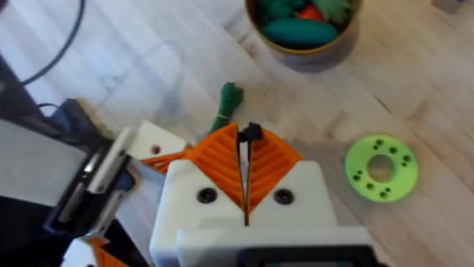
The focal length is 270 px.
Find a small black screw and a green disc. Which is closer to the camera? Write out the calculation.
Small black screw: at (284, 196), depth: about 14.0 cm
Green disc: at (387, 191), depth: about 37.5 cm
Depths: 14.0 < 37.5
Closer: small black screw
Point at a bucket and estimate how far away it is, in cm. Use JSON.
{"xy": [320, 55], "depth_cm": 36.9}
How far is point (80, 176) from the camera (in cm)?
26.2
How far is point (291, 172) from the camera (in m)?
0.156
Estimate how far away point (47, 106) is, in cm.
53.2
